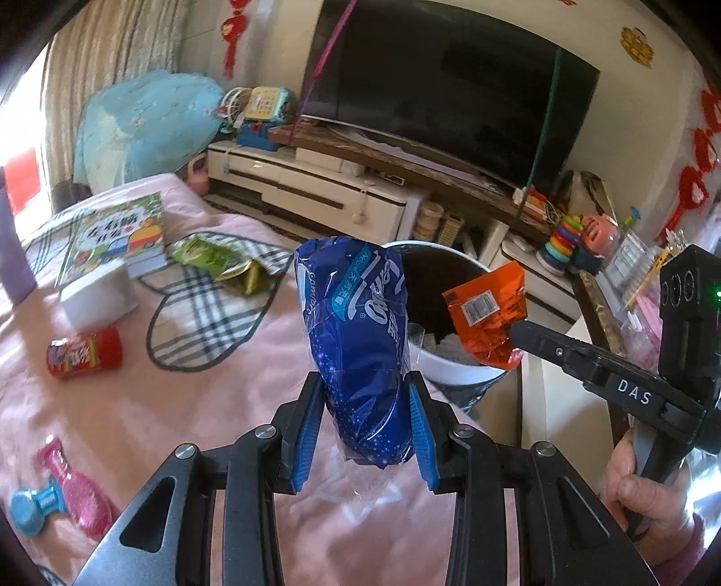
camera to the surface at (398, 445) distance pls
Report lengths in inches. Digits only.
4.0
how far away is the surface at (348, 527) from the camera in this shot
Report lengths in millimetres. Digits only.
160
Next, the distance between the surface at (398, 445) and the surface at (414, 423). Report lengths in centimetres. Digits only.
1.4
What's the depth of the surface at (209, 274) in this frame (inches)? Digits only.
10.6
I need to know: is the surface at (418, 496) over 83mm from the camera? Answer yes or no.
yes
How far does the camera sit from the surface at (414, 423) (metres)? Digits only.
0.095
